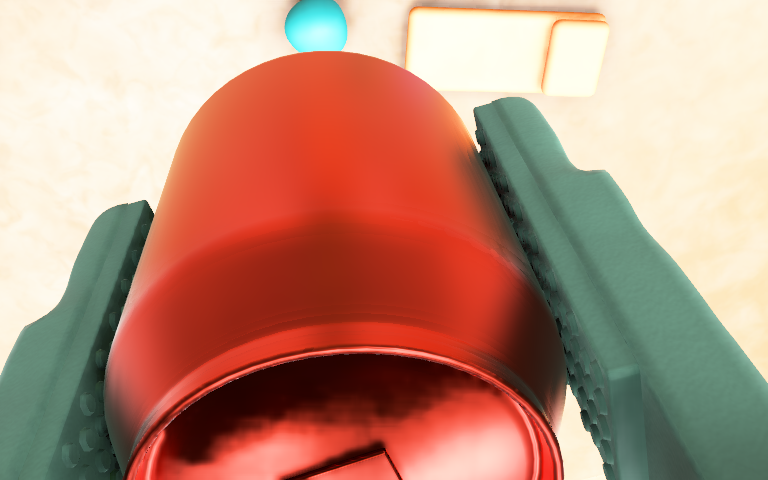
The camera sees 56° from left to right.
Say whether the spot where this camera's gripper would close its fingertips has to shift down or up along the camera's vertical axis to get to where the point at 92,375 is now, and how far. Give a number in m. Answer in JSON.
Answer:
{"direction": "down", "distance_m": 0.030}

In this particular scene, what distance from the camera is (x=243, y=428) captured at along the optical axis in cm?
8.0

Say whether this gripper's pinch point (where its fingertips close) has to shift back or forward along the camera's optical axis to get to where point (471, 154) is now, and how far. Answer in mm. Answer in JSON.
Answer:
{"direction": "back", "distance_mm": 27}

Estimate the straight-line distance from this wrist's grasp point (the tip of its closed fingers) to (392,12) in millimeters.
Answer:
571

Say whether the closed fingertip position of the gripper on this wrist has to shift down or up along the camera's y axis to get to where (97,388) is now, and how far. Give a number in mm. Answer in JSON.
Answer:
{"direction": "down", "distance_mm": 31}

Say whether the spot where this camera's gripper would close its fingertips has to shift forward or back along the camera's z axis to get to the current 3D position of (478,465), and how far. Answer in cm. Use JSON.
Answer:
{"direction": "back", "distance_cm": 5.8}

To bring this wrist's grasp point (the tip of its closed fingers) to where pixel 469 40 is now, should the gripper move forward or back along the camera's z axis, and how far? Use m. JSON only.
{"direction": "forward", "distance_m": 0.538}

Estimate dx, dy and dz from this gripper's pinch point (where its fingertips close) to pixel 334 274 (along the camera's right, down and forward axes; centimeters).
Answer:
(0.7, 1.5, -6.8)

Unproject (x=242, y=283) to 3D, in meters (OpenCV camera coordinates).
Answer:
(-0.015, 0.005, 0.078)

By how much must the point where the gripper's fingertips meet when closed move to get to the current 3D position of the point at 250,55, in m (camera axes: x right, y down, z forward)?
(-0.114, -0.163, 0.544)

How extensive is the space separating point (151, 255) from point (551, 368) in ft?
0.173

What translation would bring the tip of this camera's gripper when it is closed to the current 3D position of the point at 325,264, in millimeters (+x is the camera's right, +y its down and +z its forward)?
(6, 14, -67)

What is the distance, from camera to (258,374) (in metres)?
0.076

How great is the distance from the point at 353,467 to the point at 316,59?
0.235 ft

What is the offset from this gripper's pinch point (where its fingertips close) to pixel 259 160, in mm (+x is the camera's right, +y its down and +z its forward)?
(-4, 1, -49)

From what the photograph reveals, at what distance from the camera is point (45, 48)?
66.8cm

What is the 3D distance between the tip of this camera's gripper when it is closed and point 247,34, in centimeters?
57.4

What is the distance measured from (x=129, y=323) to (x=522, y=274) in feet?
0.156

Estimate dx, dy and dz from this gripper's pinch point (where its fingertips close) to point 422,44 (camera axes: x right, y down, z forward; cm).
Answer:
(4.8, -17.2, 53.6)

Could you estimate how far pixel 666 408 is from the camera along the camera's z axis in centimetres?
6.7
